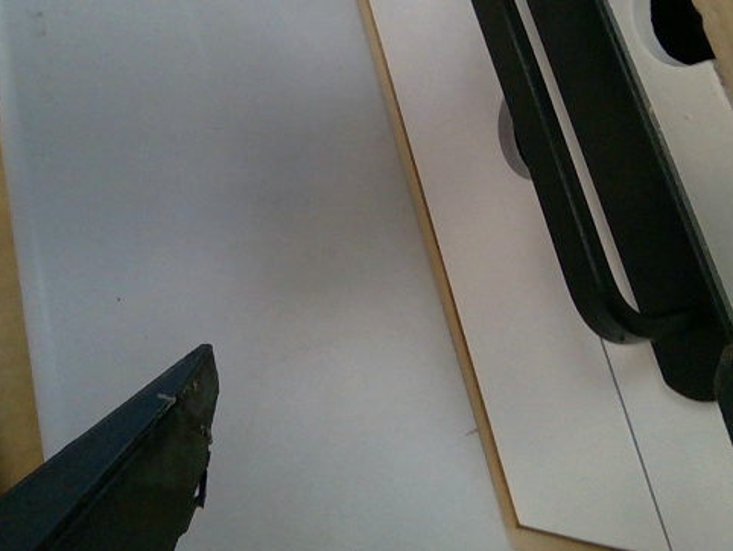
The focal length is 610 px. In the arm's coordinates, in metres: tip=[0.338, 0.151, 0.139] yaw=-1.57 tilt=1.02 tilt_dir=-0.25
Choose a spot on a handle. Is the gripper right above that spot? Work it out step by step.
Handle: pixel (682, 314)
Going straight down, the gripper lands at: (250, 453)
Error right in the image: about 0.086 m
Error up in the image: about 0.028 m
Image right, in the arm's axes = (cos(yaw), sin(yaw)) = (cos(-1.57), sin(-1.57)) = (0.001, -1.000)
Image up, in the arm's axes = (-sin(yaw), cos(yaw)) = (1.000, 0.001)
Move = error right * image right + error up * image up = 0.086 * (0.001, -1.000) + 0.028 * (1.000, 0.001) = (0.028, -0.086) m
New position = tip + move = (0.338, 0.151) + (0.028, -0.086) = (0.366, 0.065) m
Length of the move = sqrt(0.028^2 + (-0.086)^2) = 0.090 m
Lined up (within 0.02 m)? 0.090 >= 0.02, so no
